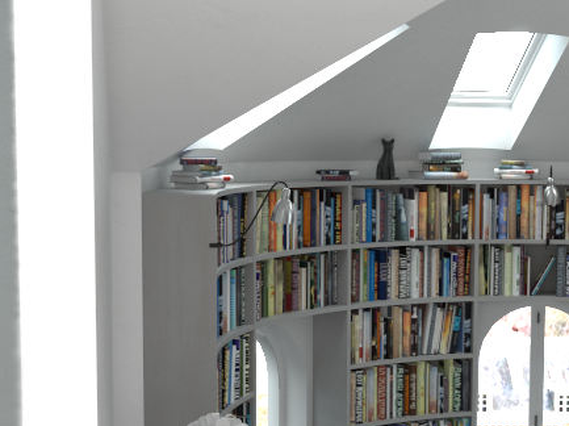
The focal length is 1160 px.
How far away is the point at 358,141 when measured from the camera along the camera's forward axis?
24.2 ft

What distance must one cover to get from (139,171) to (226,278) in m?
1.21

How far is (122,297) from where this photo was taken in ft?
17.3

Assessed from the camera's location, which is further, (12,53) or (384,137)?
(384,137)

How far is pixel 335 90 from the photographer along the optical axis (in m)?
6.59

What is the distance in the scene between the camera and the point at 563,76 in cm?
699

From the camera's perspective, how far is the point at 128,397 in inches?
209

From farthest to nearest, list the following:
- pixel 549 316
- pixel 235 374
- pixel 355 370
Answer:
pixel 549 316, pixel 355 370, pixel 235 374

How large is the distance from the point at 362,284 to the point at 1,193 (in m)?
4.93

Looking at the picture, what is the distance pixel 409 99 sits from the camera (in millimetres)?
7063

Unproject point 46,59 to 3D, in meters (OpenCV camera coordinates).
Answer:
(-0.51, -0.33, 2.60)

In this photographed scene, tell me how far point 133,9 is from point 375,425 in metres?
4.20

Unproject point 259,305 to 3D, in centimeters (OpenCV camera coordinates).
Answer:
(-14, 53, 666)

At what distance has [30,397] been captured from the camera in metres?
2.64

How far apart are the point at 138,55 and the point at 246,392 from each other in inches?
110

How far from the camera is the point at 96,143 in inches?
114

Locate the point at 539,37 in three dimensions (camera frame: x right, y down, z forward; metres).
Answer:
(1.57, -1.09, 7.12)

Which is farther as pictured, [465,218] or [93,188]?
[465,218]

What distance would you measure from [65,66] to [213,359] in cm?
317

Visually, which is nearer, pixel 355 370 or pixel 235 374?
pixel 235 374

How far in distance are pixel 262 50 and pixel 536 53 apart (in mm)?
3484

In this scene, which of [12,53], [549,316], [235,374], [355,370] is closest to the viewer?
[12,53]

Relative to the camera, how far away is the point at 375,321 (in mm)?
7383
